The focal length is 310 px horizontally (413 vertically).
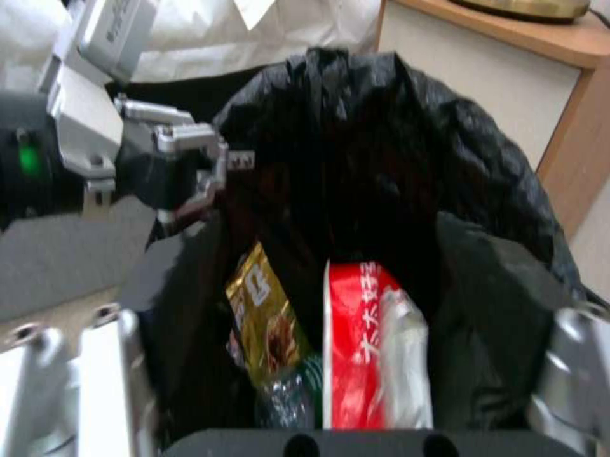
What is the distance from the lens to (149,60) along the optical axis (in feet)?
1.61

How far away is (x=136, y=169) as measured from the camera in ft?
0.58

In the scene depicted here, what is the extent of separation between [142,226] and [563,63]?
71.4cm

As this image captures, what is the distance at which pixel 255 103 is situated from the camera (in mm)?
235

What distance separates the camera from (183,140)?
18.6 centimetres

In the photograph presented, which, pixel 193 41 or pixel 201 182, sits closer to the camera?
pixel 201 182

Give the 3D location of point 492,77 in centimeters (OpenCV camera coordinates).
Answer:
(27.8, -17.1, 45.8)

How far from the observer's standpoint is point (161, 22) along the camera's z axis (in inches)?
18.17

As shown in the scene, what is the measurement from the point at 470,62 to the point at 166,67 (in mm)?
491

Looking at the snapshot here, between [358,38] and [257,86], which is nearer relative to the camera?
[257,86]

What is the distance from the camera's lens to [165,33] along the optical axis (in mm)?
475

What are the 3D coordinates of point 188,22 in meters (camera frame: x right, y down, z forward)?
(-0.186, -0.244, 0.479)

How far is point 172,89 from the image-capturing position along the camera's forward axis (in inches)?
22.61

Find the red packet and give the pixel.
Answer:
[361, 345]

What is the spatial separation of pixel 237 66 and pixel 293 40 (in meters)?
0.12

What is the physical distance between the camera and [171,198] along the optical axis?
190 millimetres

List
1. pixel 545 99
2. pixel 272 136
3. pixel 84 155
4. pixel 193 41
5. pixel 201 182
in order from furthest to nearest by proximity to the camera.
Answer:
pixel 193 41 > pixel 545 99 > pixel 272 136 > pixel 201 182 > pixel 84 155

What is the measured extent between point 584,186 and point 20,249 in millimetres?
1015
